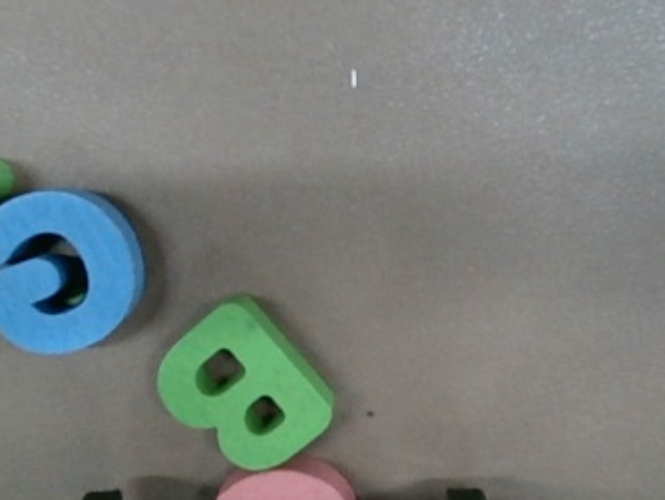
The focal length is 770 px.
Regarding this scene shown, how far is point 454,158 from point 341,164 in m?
0.022

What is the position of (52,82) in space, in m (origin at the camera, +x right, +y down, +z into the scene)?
(-0.054, -0.032, 0.148)

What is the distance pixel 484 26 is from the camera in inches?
5.62

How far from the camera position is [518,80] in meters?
0.144

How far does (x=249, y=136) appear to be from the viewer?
0.484 feet

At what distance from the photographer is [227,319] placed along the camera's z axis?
5.69 inches

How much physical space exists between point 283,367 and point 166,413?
29 mm

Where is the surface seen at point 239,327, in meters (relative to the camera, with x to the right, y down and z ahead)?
(-0.017, 0.014, 0.145)

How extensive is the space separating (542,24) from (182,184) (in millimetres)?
74

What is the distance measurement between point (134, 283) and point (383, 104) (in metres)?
0.058

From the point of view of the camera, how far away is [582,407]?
0.499 feet

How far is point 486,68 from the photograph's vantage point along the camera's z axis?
14.4cm

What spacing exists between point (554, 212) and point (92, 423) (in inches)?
3.99

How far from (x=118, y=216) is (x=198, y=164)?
18 mm

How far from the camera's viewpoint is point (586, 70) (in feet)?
0.469

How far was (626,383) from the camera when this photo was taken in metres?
0.151

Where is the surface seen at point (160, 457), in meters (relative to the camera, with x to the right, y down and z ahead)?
(-0.035, 0.042, 0.158)

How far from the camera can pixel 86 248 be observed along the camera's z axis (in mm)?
144
